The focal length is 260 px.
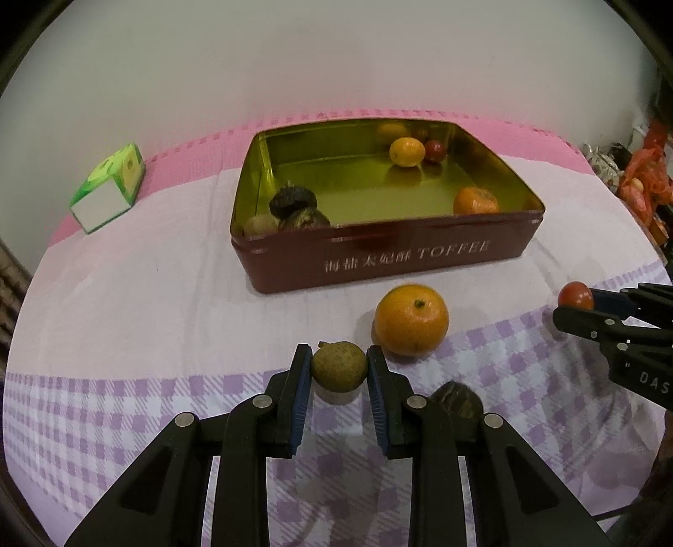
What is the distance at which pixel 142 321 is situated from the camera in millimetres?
161

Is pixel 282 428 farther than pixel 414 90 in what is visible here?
No

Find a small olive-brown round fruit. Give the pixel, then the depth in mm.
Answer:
(339,366), 107 mm

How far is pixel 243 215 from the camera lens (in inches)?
6.73

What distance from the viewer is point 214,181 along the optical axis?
264 millimetres

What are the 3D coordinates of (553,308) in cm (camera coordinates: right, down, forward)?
(17.4, 1.9, 15.6)

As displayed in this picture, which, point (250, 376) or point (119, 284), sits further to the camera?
point (119, 284)

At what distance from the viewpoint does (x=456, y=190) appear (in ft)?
0.78

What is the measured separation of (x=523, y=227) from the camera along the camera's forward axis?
15.7cm

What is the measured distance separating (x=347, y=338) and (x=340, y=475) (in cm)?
8.1

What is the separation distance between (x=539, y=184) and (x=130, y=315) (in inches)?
19.61

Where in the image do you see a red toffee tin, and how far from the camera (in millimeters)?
[421, 257], 166 millimeters

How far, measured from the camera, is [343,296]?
17.1cm

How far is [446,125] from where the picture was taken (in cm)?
24.6

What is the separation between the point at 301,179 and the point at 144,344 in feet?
0.70

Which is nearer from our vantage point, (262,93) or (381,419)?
(381,419)

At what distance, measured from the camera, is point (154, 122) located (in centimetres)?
30.2

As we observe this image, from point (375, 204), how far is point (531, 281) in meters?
0.15

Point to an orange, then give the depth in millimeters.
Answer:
[411,319], 126 millimeters

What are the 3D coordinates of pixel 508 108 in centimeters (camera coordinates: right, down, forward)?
(36.9, -38.1, 37.2)
